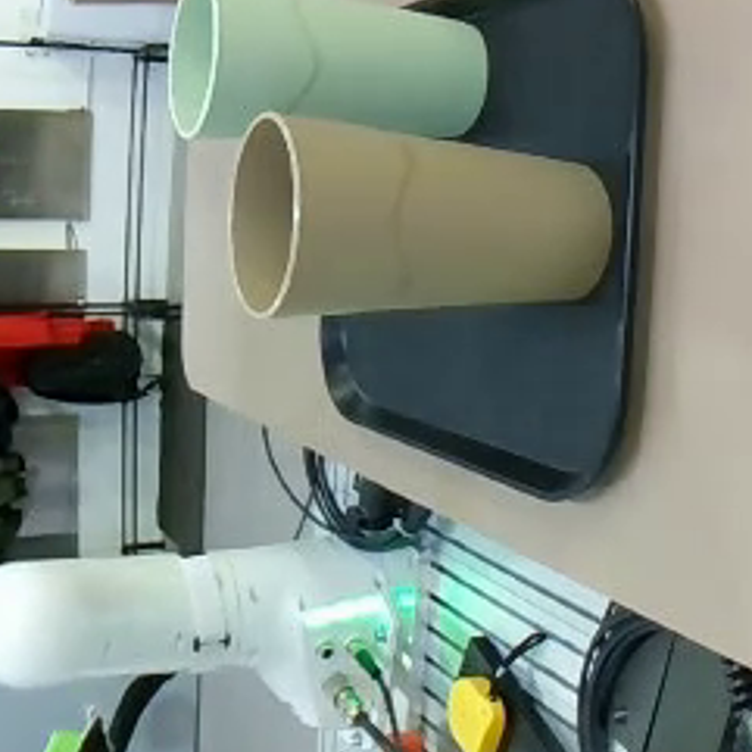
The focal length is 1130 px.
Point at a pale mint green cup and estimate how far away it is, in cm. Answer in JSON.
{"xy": [254, 48], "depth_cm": 52.0}
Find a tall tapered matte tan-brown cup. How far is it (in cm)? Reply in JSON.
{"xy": [351, 219], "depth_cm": 43.4}
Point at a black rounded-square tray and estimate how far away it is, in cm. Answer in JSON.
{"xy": [510, 391], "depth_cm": 58.8}
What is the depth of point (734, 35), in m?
0.423
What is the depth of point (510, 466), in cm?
57.8
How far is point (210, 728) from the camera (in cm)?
405.8
